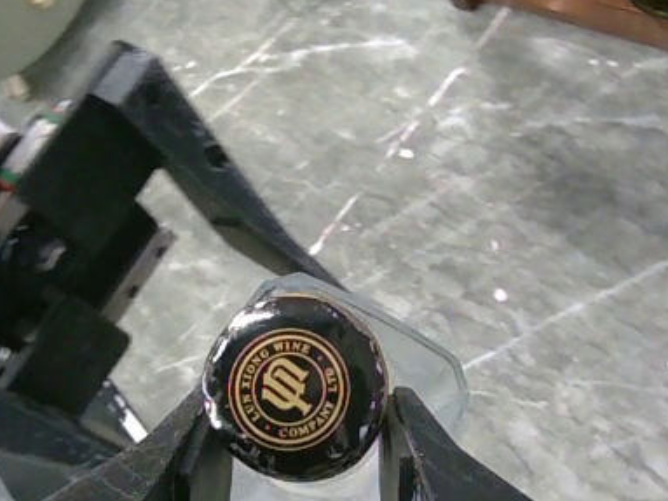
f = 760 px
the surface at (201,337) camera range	51.7 centimeters.
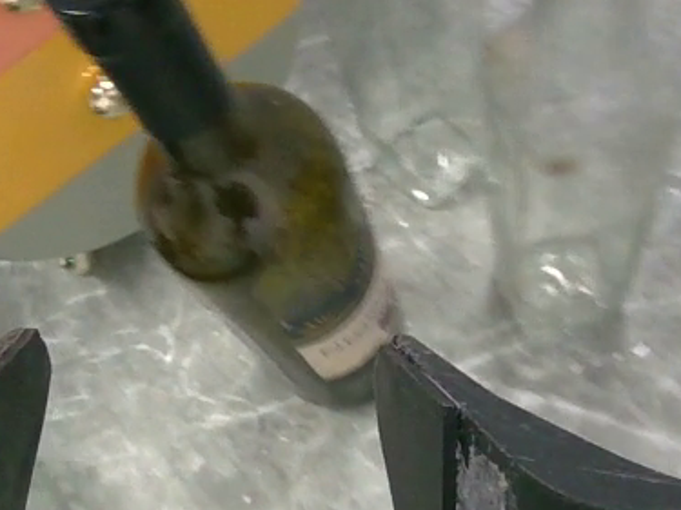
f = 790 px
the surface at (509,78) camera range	24.9 centimeters.
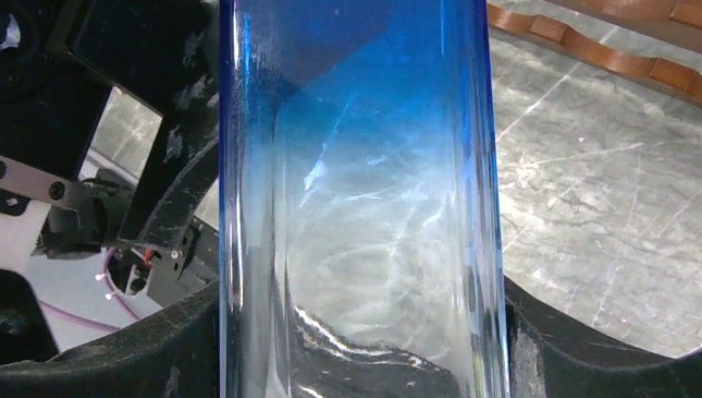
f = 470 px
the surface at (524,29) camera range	37.3 centimeters.
